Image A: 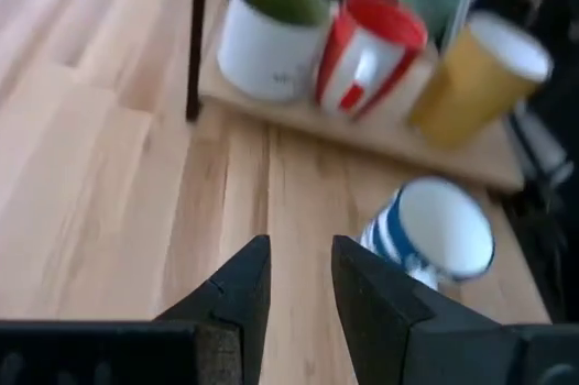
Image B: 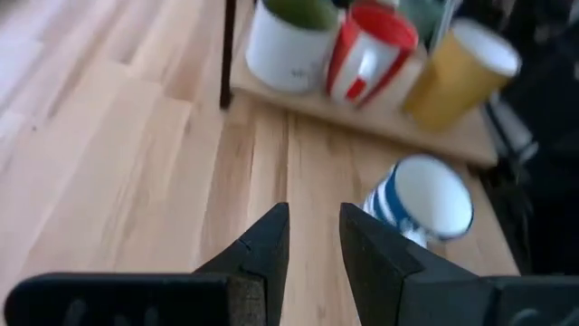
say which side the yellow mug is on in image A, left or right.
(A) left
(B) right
(B) right
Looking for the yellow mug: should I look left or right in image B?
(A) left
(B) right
(B) right
